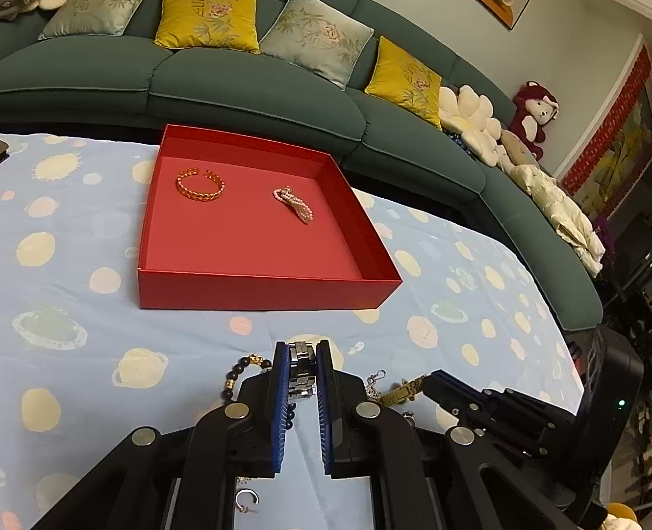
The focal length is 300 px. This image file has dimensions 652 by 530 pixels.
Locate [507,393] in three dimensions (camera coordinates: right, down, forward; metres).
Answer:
(0.150, 0.102, 0.200)

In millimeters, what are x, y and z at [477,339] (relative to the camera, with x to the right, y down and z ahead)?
(214, 101, 381)

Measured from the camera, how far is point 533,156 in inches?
61.55

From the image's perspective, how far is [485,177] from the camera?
126.8 centimetres

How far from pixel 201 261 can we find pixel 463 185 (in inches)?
48.29

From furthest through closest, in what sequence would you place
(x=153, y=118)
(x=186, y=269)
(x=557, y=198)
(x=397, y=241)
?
(x=557, y=198) → (x=153, y=118) → (x=397, y=241) → (x=186, y=269)

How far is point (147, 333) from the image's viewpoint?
19.9cm

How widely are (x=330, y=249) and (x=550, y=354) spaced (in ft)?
1.651

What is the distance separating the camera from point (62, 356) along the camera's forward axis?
0.493 feet

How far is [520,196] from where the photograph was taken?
4.079 ft

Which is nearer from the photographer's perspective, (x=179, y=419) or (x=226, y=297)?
(x=179, y=419)

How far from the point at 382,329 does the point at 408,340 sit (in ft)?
0.116

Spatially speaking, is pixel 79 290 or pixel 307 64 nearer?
pixel 79 290

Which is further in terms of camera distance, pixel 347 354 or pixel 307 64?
pixel 307 64

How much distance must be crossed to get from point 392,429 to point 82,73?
40.54 inches

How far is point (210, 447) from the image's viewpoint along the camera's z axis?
0.057 meters

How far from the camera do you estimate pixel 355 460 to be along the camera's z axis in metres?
0.063

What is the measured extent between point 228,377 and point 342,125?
2.954ft

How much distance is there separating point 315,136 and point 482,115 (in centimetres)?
122.9

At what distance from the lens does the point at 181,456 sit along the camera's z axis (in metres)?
0.058

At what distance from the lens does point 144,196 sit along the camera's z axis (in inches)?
11.32

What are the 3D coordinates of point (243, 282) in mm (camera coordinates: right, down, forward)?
(-62, 13, 221)

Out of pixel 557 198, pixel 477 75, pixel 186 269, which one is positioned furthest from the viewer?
pixel 477 75
